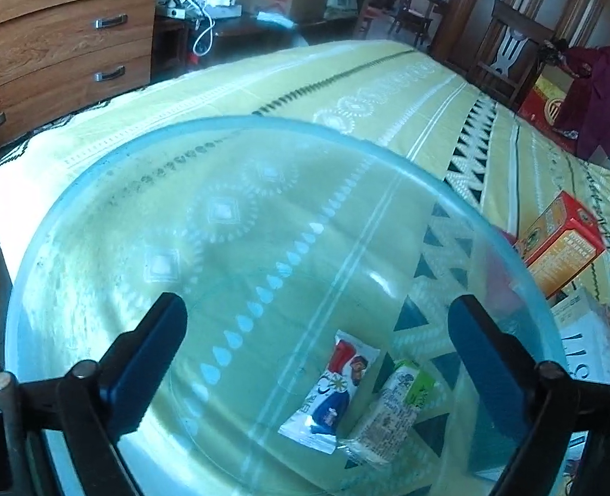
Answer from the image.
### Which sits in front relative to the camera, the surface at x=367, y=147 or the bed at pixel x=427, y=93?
the surface at x=367, y=147

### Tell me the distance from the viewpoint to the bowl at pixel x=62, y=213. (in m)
around 0.141 m

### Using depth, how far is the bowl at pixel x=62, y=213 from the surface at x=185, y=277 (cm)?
around 14.2 cm

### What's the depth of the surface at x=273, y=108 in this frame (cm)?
around 49.7 cm

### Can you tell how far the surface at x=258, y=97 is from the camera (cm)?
around 50.4 cm

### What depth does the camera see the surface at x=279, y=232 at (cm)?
around 34.5 cm

